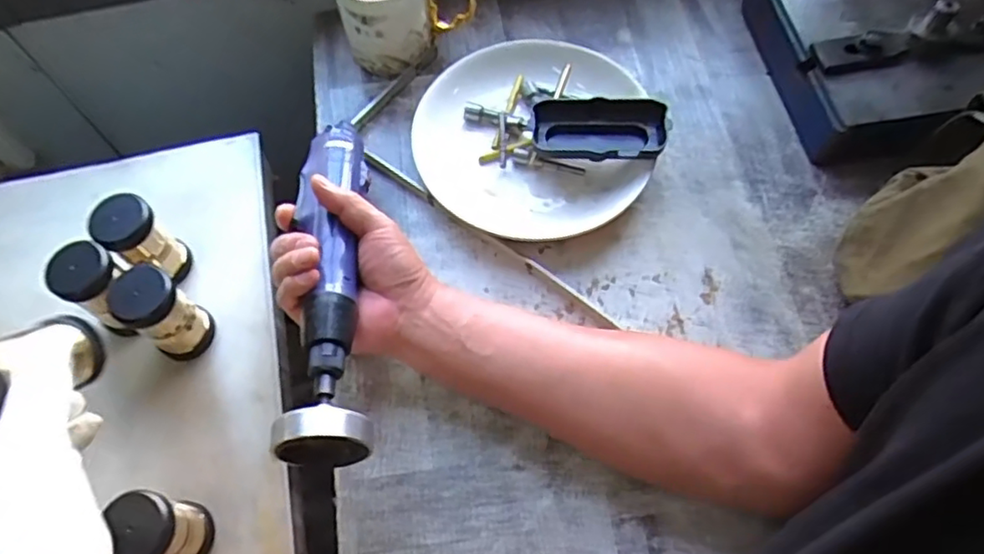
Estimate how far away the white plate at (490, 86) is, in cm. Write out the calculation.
Edge pixels: (413, 161), (653, 161)
Actual size across the line of sight ≈ 20.8 cm
Size in pixels = 653 − 413 = 240 px
Focal length ≈ 640 px
Depth = focal length × actual size / size in pixels = 640 × 20.8 / 240 = 55.5 cm
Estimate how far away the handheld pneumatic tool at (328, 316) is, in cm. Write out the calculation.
Edge pixels: (328, 125), (328, 466)
Actual size across the line of sight ≈ 24.6 cm
Size in pixels = 466 − 125 = 341 px
Depth = focal length × actual size / size in pixels = 640 × 24.6 / 341 = 46.2 cm
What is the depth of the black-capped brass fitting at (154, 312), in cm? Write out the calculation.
Edge pixels: (115, 279), (210, 345)
Actual size across the line of sight ≈ 8.9 cm
Size in pixels = √((210 − 115)² + (345 − 279)²) = 116 px
Depth = focal length × actual size / size in pixels = 640 × 8.9 / 116 = 49.1 cm
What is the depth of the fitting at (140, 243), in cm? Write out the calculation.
Edge pixels: (95, 206), (192, 266)
Actual size across the line of sight ≈ 9.1 cm
Size in pixels = √((192 − 95)² + (266 − 206)²) = 114 px
Depth = focal length × actual size / size in pixels = 640 × 9.1 / 114 = 51.1 cm
